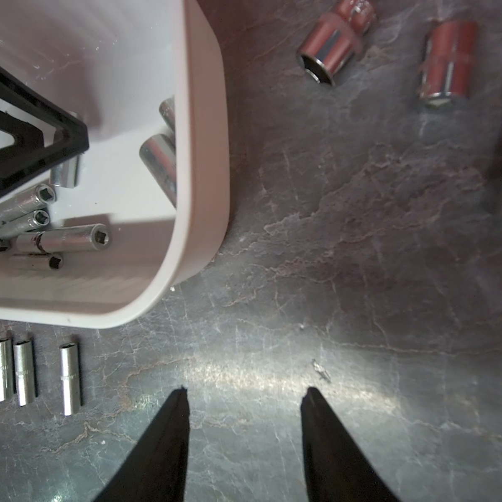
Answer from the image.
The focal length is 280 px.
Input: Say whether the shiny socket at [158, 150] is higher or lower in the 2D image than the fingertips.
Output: Higher
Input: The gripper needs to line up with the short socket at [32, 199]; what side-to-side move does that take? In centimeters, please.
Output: Left 15.0 centimeters
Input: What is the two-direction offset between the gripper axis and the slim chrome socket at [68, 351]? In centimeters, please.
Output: Left 12.6 centimeters, down 6.7 centimeters
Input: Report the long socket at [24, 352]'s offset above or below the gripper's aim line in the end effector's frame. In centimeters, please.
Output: Down 8.3 centimeters
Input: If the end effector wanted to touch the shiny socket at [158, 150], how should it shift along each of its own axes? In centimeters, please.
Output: Left 4.7 centimeters, up 6.3 centimeters, forward 10.0 centimeters
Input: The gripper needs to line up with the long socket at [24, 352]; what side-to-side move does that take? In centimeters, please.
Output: Left 17.4 centimeters
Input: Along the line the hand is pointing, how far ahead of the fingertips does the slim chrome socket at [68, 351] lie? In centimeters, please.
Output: Approx. 8.8 centimeters
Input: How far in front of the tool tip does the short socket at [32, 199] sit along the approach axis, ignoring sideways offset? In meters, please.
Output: Approx. 0.130 meters
